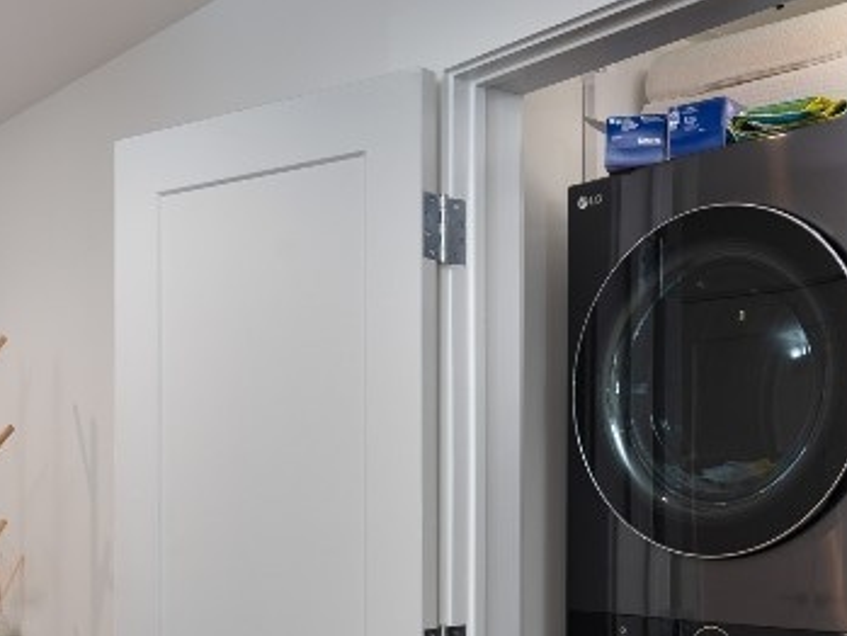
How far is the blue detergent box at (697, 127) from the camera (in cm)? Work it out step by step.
Edge pixels: (666, 114), (736, 114)
Actual size ≈ 12.8 cm
Size in the image = 736 - 666 = 70 px
Focal length ≈ 1300 px
Depth = focal length * actual size / size in the image = 1300 * 12.8 / 70 = 237.7 cm
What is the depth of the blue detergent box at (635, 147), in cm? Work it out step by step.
Edge pixels: (604, 143), (667, 143)
Actual size ≈ 11.9 cm
Size in the image = 667 - 604 = 63 px
Depth = focal length * actual size / size in the image = 1300 * 11.9 / 63 = 245.6 cm
